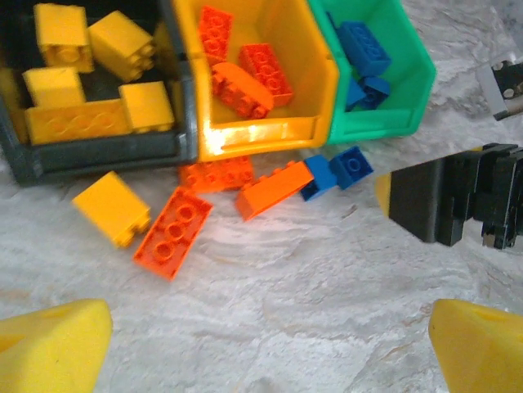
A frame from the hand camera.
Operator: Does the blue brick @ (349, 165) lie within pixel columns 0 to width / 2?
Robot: no
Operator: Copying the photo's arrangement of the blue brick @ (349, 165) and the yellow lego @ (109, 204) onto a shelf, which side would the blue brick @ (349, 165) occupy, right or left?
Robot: right
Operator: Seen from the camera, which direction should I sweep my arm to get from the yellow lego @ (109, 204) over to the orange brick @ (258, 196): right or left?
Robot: right
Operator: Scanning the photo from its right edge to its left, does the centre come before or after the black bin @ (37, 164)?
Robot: before
